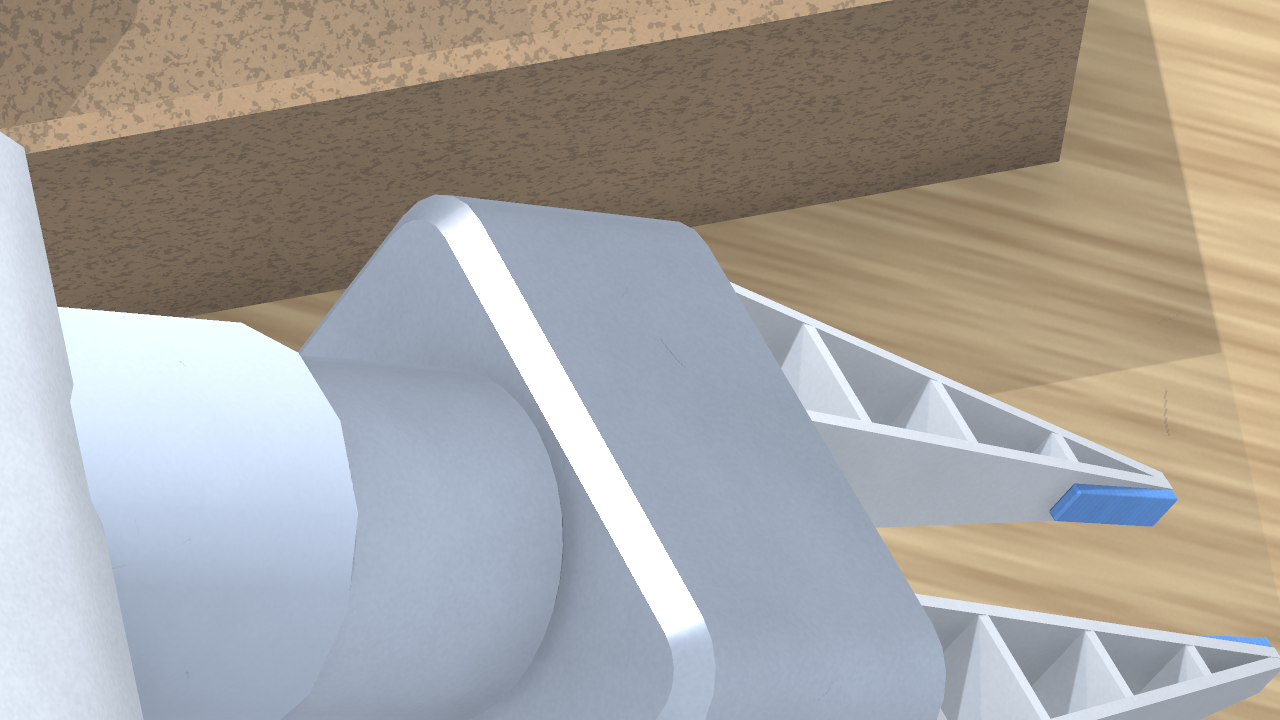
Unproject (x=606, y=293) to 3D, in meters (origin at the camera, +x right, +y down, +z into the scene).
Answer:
(-0.005, -0.010, 0.696)

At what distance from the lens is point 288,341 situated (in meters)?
0.995

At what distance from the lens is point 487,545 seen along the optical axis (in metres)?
0.653

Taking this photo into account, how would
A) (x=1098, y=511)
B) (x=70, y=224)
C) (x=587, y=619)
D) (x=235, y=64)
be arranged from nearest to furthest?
1. (x=587, y=619)
2. (x=1098, y=511)
3. (x=70, y=224)
4. (x=235, y=64)

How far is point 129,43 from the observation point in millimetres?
1011

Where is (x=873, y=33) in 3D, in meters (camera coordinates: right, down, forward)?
(0.045, -0.062, 0.901)

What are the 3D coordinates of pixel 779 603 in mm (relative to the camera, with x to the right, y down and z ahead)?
(20, 34, 665)

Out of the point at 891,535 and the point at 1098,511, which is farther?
the point at 891,535

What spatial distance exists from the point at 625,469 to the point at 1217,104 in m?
0.366

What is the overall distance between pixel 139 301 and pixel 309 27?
0.074m

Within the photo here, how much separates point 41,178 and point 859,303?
18.9cm

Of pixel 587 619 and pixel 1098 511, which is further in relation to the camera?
pixel 1098 511

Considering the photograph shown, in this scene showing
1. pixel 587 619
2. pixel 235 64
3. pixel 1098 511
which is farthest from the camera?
pixel 235 64

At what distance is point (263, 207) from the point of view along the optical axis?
3.072ft

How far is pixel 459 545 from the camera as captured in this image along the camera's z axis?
0.649 meters

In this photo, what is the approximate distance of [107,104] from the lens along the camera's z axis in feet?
3.305

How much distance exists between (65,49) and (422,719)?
1.226ft

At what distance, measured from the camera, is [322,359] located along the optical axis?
0.659m

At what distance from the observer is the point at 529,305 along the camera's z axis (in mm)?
682

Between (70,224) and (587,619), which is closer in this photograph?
(587,619)

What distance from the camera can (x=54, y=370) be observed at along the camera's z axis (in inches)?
23.68

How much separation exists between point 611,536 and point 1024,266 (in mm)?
349
